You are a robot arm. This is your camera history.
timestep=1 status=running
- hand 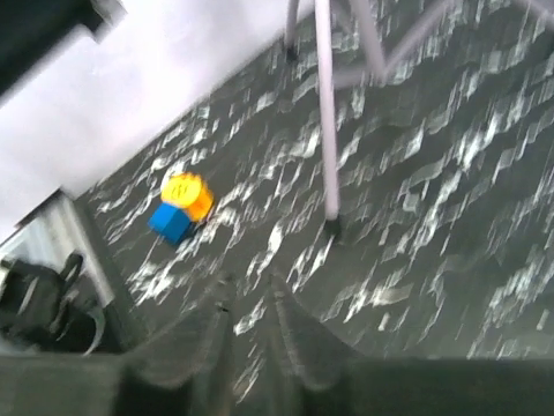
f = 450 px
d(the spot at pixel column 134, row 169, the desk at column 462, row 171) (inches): 19
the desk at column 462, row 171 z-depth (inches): 19
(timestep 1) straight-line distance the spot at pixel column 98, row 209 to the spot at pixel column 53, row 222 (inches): 4
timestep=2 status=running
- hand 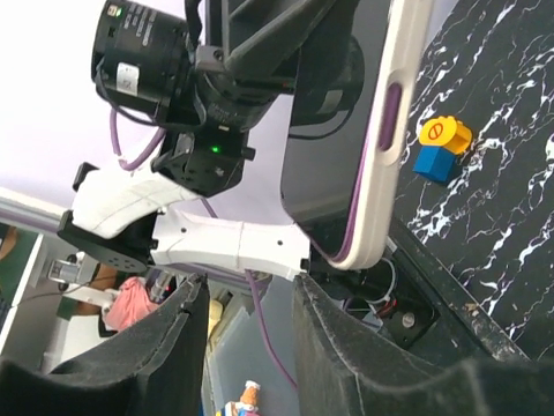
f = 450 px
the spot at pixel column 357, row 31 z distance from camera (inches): 6
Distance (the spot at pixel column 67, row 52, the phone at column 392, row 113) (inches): 27
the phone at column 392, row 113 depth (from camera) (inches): 5
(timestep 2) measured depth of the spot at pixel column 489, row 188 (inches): 22
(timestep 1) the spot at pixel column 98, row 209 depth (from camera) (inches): 27
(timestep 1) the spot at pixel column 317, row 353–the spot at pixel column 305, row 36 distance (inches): 28
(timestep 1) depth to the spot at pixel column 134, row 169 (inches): 28
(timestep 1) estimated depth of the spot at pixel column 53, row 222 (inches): 28
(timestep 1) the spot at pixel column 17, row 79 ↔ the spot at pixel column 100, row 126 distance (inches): 24
